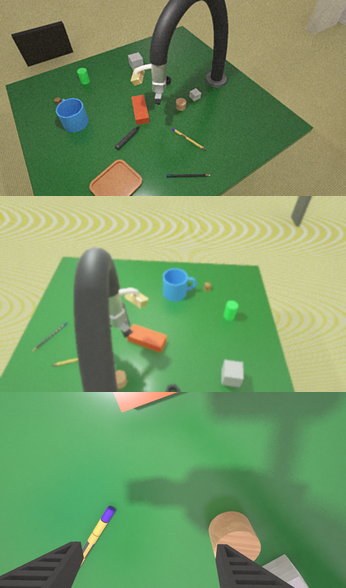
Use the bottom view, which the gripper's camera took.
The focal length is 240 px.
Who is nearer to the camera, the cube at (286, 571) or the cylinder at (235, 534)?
The cylinder.
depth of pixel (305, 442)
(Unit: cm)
~19.5 cm.
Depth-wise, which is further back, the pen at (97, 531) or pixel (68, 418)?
The pen at (97, 531).
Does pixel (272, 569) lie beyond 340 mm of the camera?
No.
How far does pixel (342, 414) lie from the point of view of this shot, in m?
~0.186 m.
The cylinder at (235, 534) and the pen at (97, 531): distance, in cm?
~12.5 cm.
